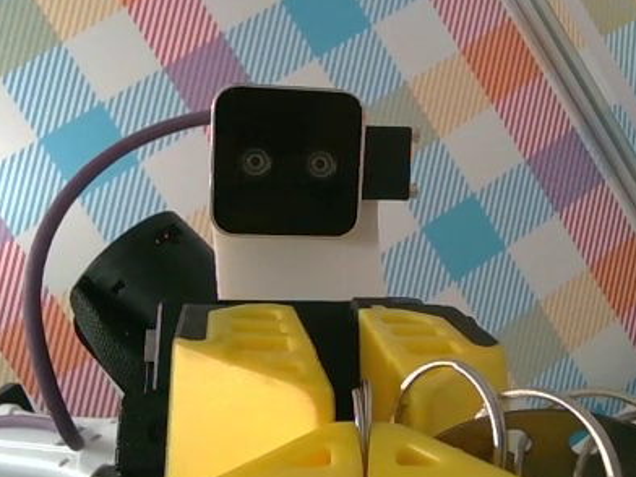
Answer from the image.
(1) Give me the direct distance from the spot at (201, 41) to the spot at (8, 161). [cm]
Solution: 27.8
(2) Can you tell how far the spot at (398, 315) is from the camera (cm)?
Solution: 16.1
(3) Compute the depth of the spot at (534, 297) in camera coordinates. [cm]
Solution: 86.2
